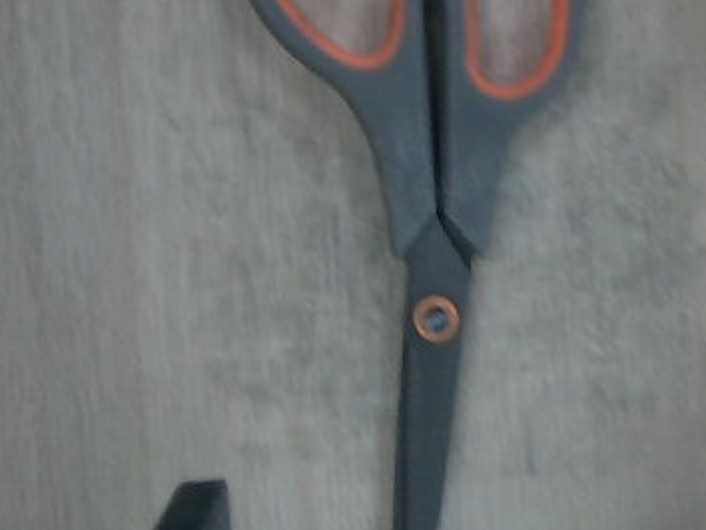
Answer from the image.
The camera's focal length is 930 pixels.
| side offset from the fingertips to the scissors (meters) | left by 0.012 |
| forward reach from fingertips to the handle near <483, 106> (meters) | 0.063 |
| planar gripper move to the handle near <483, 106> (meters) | left by 0.002; up by 0.065 |
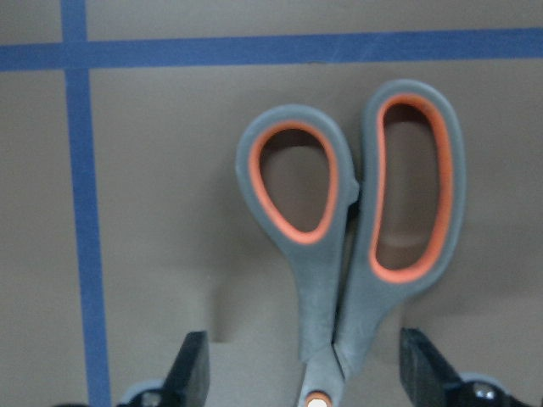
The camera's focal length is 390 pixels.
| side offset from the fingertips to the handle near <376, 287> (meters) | right by 0.025 |
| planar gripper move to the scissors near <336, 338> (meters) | right by 0.012; up by 0.009 |
